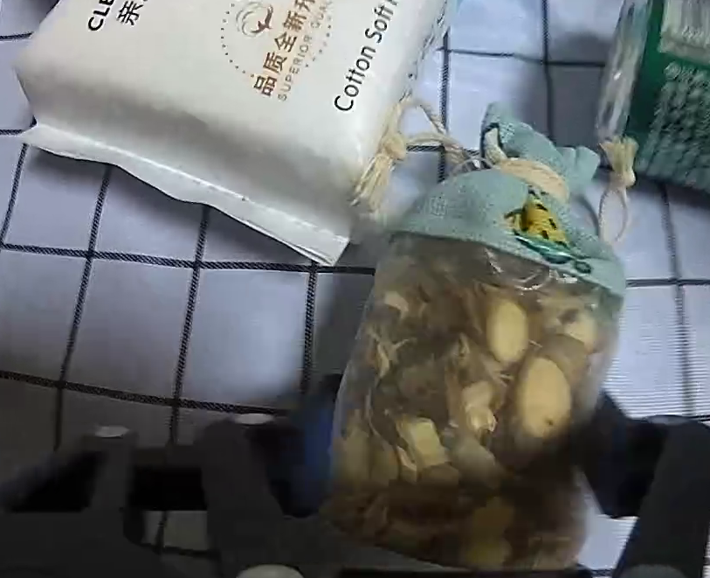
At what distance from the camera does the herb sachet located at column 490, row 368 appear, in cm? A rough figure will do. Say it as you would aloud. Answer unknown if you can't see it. Twelve centimetres.
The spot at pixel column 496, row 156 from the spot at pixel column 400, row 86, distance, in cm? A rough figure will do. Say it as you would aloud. Three centimetres.
